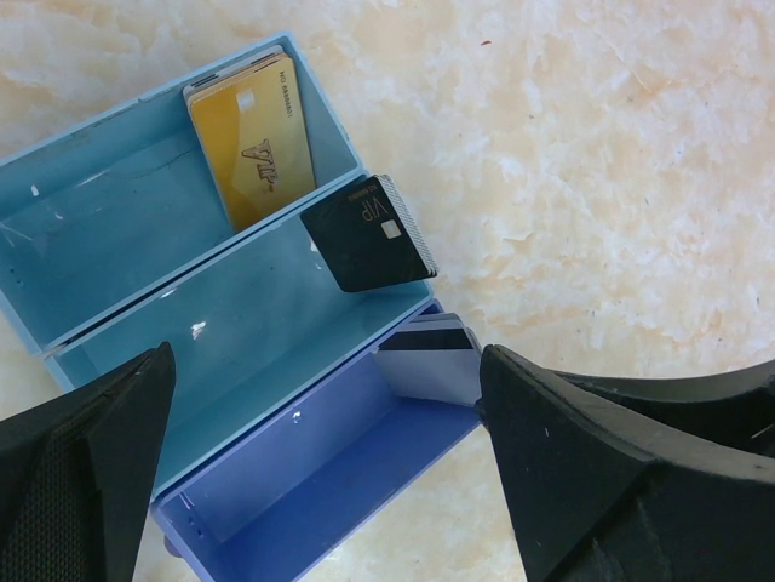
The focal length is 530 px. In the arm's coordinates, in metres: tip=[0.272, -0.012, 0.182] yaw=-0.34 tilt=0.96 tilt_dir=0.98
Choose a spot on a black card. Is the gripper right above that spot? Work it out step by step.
Black card: at (361, 227)
Going straight down, the gripper lands at: (231, 338)
Offset right in the picture: about 0.057 m
Offset up in the picture: about 0.058 m
Picture right, in the arm's axes = (cos(yaw), sin(yaw)) = (cos(-0.34), sin(-0.34)) = (0.943, -0.333)
Picture up, in the arm's axes = (-sin(yaw), cos(yaw)) = (0.333, 0.943)
Move = offset right * picture right + offset up * picture up = 0.057 * (0.943, -0.333) + 0.058 * (0.333, 0.943) = (0.073, 0.036) m
Target = tip + move = (0.272, -0.012) + (0.073, 0.036) = (0.345, 0.024) m
Distance to move = sqrt(0.073^2 + 0.036^2) = 0.081 m
Lined up (within 0.02 m)? 0.081 >= 0.02, so no
